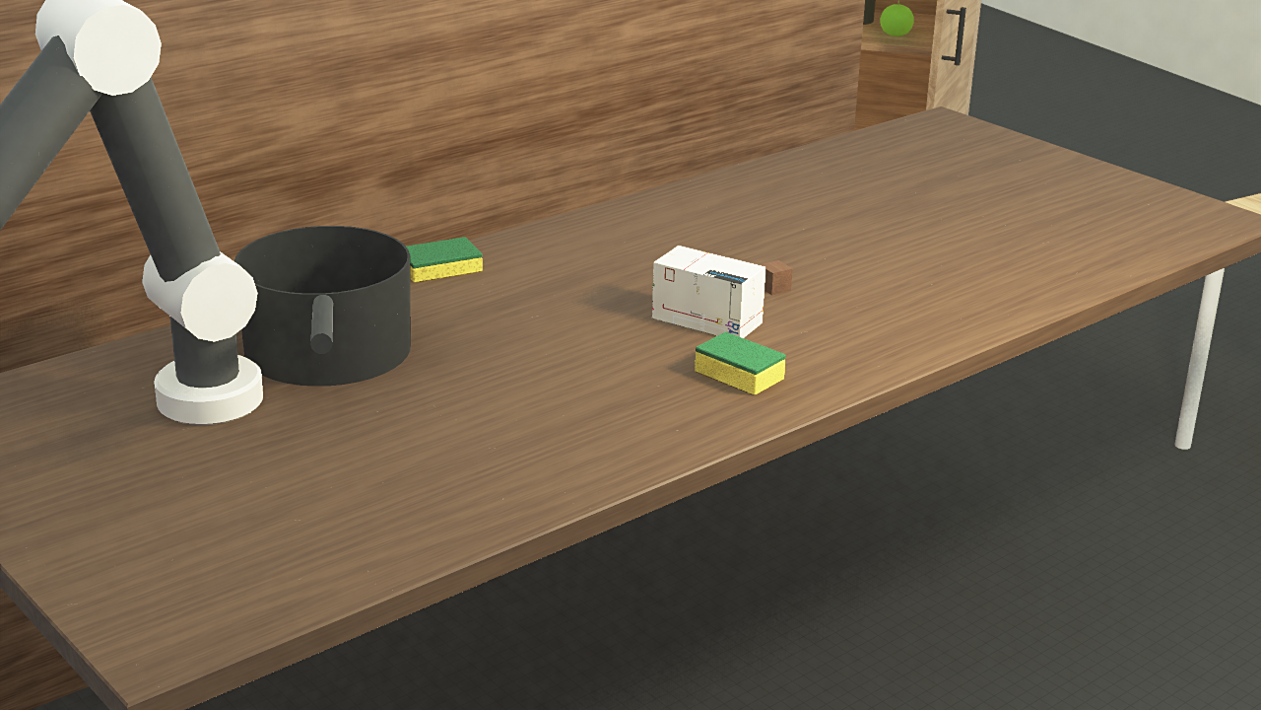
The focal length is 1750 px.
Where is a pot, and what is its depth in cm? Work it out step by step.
Location: (354, 314)
Edges: (256, 308), (410, 303)
Apparent size = √((410 - 256)² + (308 - 303)²) = 154 px
Real size ≈ 17.4 cm
Depth = focal length · real size / apparent size = 1750 · 17.4 / 154 = 197.7 cm
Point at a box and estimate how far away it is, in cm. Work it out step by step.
Location: (707, 292)
Edges: (653, 279), (762, 306)
Apparent size = √((762 - 653)² + (306 - 279)²) = 112 px
Real size ≈ 13.6 cm
Depth = focal length · real size / apparent size = 1750 · 13.6 / 112 = 212.5 cm
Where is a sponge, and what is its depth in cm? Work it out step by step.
Location: (740, 363)
Edges: (697, 347), (781, 379)
Apparent size = √((781 - 697)² + (379 - 347)²) = 90 px
Real size ≈ 10.4 cm
Depth = focal length · real size / apparent size = 1750 · 10.4 / 90 = 202.2 cm
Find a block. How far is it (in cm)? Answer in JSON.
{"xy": [777, 277], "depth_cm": 222.2}
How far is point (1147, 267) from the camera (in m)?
2.335
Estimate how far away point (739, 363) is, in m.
1.980
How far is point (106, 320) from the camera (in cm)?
228.1
